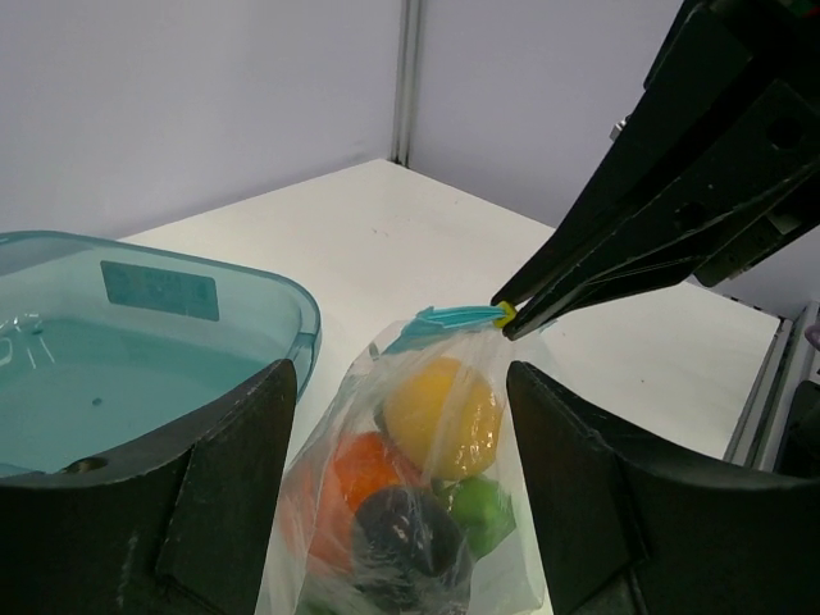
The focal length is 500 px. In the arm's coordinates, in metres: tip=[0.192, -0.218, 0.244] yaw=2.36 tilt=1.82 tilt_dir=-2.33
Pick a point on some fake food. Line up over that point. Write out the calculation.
Fake food: at (442, 417)
Where the gripper would land: (392, 512)
Error right in the picture: about 0.017 m
Error up in the picture: about 0.027 m
Picture right, in the arm's axes = (cos(yaw), sin(yaw)) = (cos(2.36), sin(2.36)) = (-0.710, 0.704)
Picture up, in the arm's axes = (-sin(yaw), cos(yaw)) = (-0.704, -0.710)
Move = error right * picture right + error up * picture up = 0.017 * (-0.710, 0.704) + 0.027 * (-0.704, -0.710) = (-0.031, -0.007) m
Target = tip + move = (0.192, -0.218) + (-0.031, -0.007) = (0.161, -0.225) m
Distance to move = sqrt((-0.031)^2 + (-0.007)^2) = 0.032 m
Lined up before the move (within 0.02 m)? 0.032 >= 0.02, so no
